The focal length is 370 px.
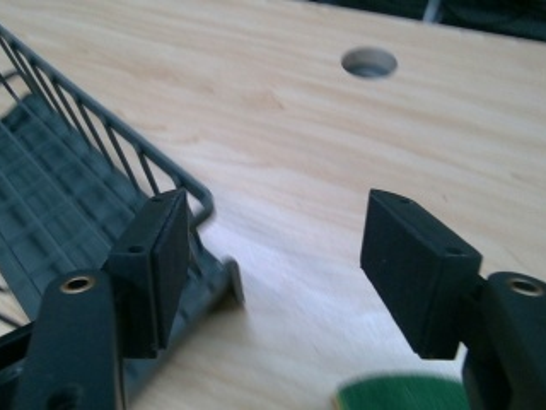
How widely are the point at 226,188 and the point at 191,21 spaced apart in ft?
0.803

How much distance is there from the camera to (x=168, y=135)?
0.980 ft

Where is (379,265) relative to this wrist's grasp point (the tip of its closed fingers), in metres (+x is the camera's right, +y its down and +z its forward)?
(0.027, 0.009, -0.014)

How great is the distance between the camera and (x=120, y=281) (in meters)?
0.070

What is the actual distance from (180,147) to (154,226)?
0.723 feet

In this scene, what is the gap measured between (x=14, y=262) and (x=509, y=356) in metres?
0.259

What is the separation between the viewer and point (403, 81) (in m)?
0.328

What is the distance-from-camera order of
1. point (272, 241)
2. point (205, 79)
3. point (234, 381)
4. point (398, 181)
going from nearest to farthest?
1. point (234, 381)
2. point (272, 241)
3. point (398, 181)
4. point (205, 79)

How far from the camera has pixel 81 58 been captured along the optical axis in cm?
37.2

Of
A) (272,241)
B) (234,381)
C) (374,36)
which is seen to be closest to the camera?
(234,381)

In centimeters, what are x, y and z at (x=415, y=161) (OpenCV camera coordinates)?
(10.2, -3.1, 27.4)

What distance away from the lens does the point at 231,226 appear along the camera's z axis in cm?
24.6

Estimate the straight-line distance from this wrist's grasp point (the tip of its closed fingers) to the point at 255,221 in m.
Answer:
0.136

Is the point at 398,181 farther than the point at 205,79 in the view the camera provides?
No

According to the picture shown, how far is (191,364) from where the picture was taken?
196mm

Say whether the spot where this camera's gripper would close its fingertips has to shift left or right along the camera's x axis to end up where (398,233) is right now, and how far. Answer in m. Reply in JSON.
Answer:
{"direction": "right", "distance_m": 0.029}

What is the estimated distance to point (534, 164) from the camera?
26.9 cm

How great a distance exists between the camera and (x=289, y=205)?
0.836 ft

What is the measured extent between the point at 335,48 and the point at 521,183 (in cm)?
20.1

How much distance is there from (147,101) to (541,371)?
332 mm

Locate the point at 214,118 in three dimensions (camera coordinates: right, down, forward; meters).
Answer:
(-0.050, -0.072, 0.309)

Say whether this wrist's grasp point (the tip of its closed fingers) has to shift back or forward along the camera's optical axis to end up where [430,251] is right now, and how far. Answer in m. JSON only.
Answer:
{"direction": "back", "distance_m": 0.036}

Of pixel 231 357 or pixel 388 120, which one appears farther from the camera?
pixel 388 120

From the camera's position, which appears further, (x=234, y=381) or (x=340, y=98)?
(x=340, y=98)

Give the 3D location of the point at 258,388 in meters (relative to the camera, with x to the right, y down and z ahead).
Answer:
(-0.008, 0.094, 0.189)

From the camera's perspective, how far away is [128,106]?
32.3 cm

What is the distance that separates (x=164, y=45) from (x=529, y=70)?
1.113 feet
